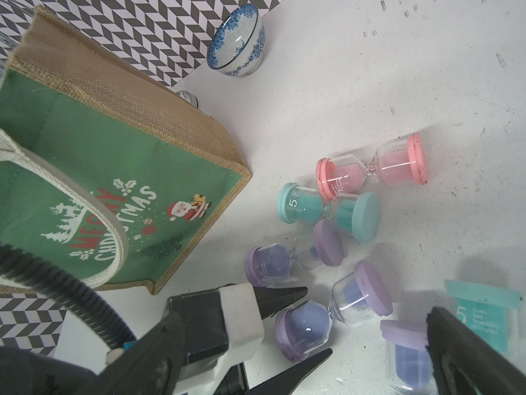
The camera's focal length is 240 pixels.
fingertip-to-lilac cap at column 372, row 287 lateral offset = Right by 6.6 centimetres.
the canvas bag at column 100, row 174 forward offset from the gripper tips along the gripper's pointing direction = 16.6 centimetres.
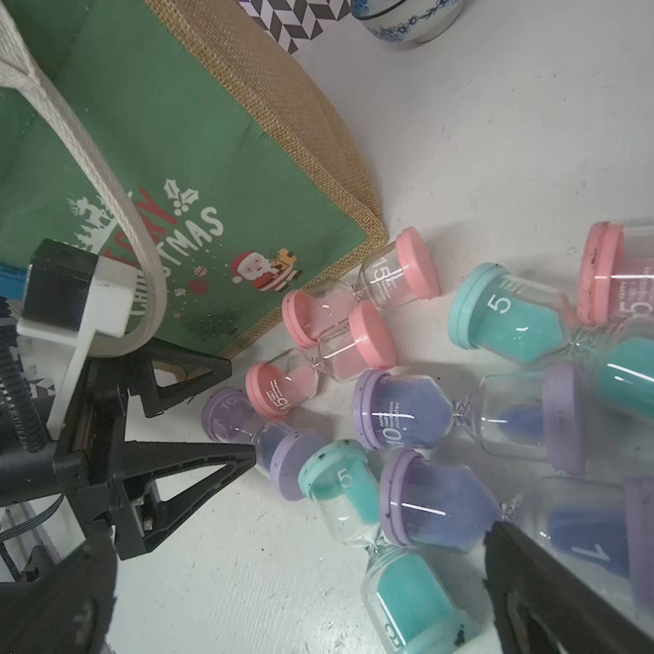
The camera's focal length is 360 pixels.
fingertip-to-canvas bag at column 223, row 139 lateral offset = Left by 3.3 centimetres.
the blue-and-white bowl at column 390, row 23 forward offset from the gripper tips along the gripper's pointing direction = 36.7 centimetres.
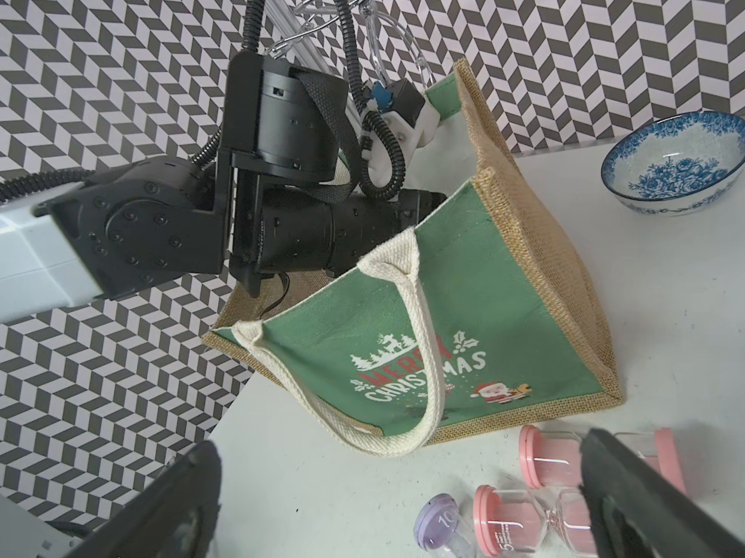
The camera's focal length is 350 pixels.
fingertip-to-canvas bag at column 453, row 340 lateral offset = Right by 5.3 centimetres.
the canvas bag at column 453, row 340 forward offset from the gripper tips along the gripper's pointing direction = 14.0 centimetres.
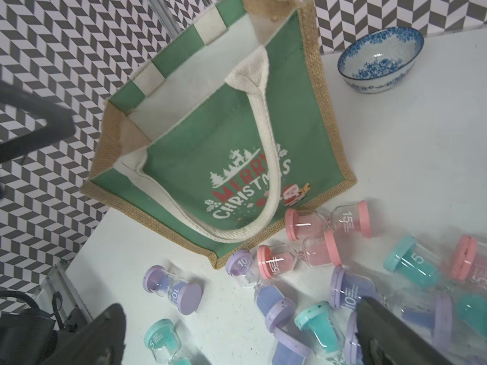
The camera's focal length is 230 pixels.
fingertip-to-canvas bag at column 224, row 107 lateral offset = Left by 0.3 centimetres.
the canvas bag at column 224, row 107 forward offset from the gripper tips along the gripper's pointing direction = 14.2 centimetres.
